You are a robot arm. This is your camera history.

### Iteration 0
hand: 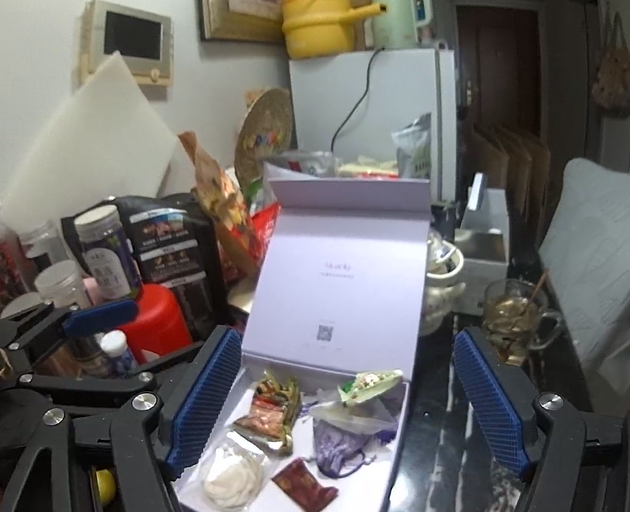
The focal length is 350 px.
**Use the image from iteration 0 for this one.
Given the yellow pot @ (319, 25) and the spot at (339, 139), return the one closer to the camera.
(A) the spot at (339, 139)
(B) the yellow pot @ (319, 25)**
(B) the yellow pot @ (319, 25)


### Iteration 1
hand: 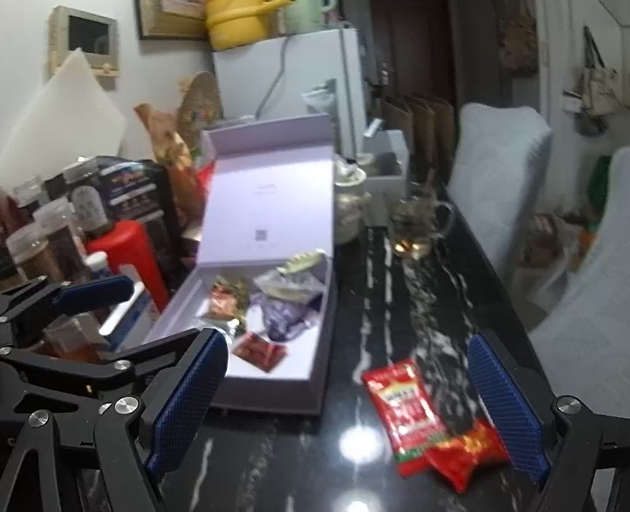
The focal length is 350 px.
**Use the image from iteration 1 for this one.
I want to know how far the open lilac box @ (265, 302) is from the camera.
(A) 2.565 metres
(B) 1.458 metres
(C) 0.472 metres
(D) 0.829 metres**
(C) 0.472 metres

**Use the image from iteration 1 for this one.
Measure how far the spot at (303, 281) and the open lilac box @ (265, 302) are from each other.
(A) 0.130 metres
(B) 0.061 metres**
(B) 0.061 metres

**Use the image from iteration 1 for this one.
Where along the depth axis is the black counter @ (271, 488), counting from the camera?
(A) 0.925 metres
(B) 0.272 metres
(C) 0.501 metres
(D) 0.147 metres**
(B) 0.272 metres

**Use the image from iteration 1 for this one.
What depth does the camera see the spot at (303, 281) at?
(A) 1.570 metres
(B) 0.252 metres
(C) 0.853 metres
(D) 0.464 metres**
(D) 0.464 metres

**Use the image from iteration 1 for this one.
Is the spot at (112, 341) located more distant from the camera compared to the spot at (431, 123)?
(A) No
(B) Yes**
(A) No

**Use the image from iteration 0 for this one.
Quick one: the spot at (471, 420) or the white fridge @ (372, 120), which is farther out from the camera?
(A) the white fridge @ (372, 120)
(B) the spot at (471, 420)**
(A) the white fridge @ (372, 120)

